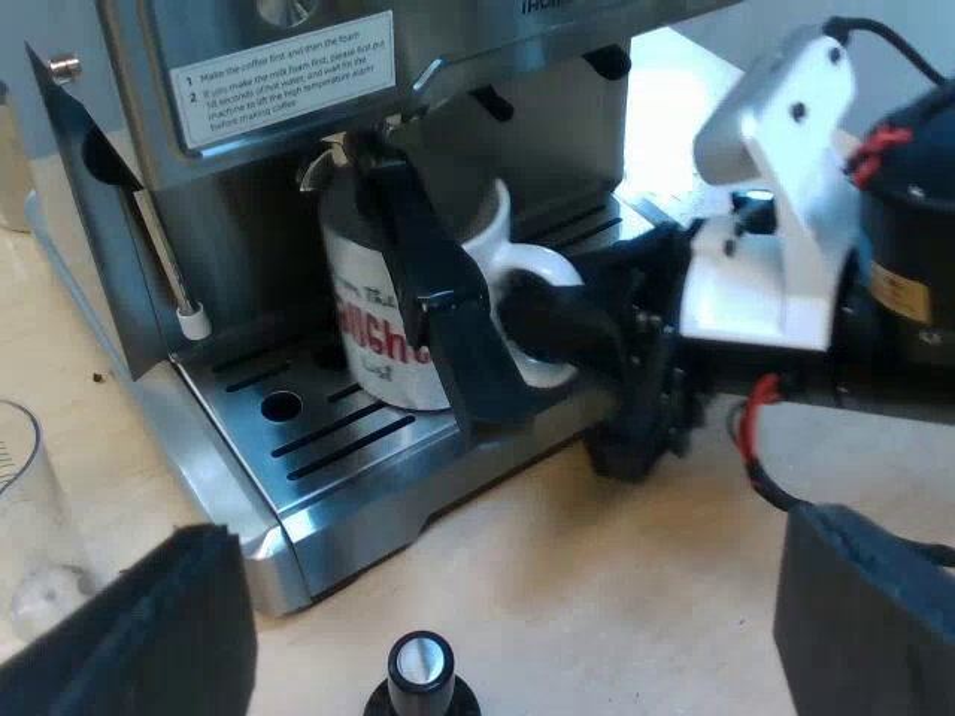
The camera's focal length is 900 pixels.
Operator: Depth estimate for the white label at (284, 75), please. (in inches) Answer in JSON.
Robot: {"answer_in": 10}
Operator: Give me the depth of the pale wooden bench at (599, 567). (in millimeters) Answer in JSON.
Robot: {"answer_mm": 444}
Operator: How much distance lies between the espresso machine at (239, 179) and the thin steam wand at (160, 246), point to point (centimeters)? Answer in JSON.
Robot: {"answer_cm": 5}
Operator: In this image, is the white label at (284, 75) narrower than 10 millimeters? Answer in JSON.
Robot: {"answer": false}
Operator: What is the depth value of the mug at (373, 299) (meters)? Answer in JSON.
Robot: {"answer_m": 0.38}
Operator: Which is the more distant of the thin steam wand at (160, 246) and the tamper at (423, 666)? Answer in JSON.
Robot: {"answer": "thin steam wand"}
